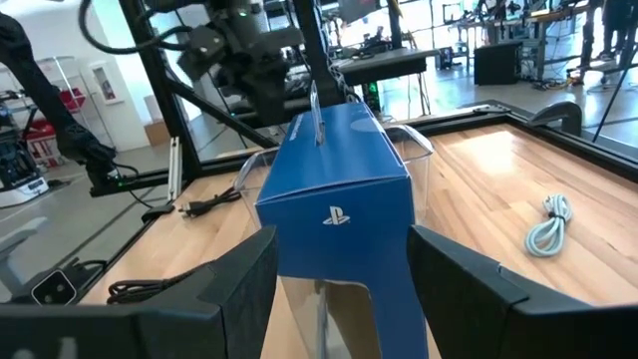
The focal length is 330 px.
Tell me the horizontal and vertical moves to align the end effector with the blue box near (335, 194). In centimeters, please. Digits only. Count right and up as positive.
(-0.4, 0.6)
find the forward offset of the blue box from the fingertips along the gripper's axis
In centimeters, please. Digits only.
2.3
